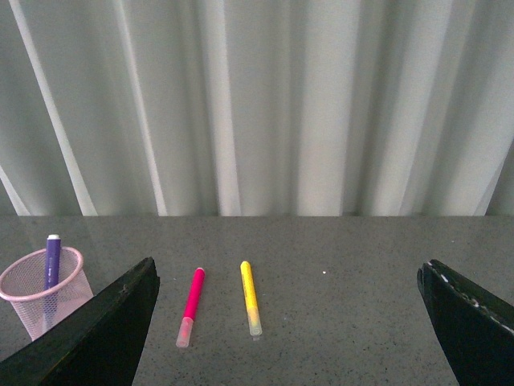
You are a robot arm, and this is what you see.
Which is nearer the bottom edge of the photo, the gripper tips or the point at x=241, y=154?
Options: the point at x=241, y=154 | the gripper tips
the gripper tips
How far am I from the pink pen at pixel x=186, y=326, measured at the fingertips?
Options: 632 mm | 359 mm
359 mm
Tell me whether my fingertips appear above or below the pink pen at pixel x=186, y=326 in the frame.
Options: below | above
above
